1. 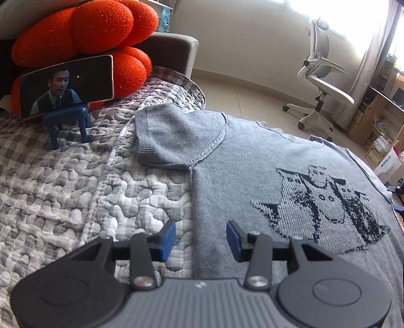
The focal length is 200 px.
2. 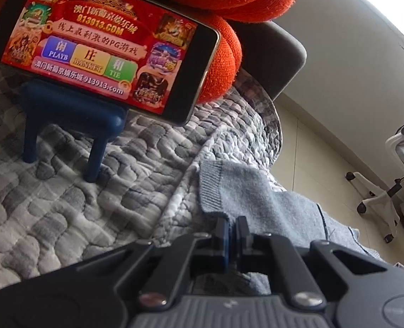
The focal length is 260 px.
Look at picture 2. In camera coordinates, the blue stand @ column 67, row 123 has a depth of 151 millimetres.
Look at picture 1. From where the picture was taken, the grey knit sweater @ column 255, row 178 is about 253 millimetres away.
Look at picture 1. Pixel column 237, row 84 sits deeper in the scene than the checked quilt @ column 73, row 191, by 1781 millimetres.
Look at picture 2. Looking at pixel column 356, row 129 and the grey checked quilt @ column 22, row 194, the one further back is pixel column 356, row 129.
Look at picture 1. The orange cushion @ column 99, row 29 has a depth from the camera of 244 millimetres.
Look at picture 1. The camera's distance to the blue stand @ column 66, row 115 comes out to 224 millimetres.
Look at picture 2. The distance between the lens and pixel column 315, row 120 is 1908 millimetres.
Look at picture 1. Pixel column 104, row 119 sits 317 millimetres from the camera.
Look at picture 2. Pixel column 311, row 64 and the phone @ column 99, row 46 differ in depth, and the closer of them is the phone @ column 99, row 46.
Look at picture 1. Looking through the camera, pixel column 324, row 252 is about 68 millimetres away.
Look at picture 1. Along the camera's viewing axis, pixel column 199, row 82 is 1832 millimetres out.
